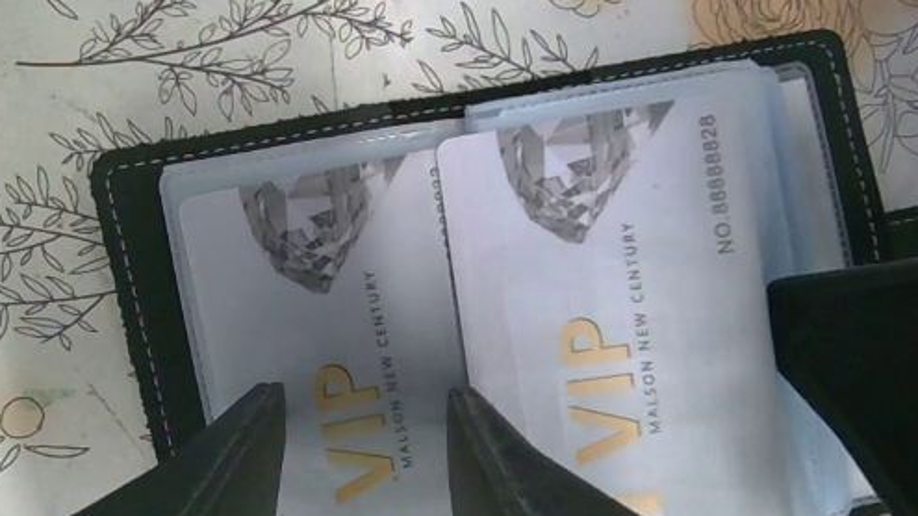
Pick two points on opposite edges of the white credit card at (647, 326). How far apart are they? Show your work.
Physical size ≈ 5.7 cm
Edge pixels: (464, 343), (767, 316)
Apparent size = √((767 - 464)² + (343 - 316)²) = 304 px
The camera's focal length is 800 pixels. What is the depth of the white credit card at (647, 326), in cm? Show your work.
Distance = focal length · physical size / apparent size = 800 · 5.7 / 304 = 15.0 cm
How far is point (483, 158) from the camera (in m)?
0.147
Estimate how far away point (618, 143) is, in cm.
14.7
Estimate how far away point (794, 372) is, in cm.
14.0
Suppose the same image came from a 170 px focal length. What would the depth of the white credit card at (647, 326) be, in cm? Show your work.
Distance = focal length · physical size / apparent size = 170 · 5.7 / 304 = 3.2 cm
